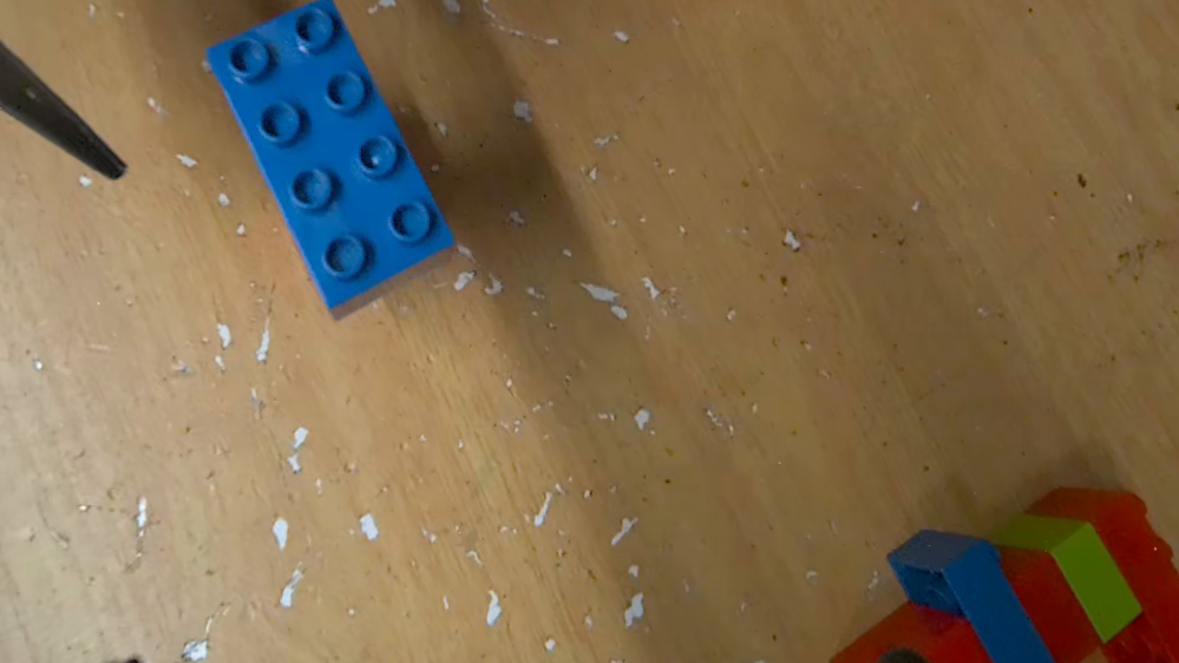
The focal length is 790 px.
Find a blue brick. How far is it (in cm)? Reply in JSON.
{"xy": [321, 130], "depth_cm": 17.9}
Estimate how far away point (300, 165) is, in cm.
17.6
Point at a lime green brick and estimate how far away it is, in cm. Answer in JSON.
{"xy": [1036, 533], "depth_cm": 28.2}
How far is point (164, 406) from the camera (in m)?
0.271
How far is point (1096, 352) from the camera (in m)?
0.319
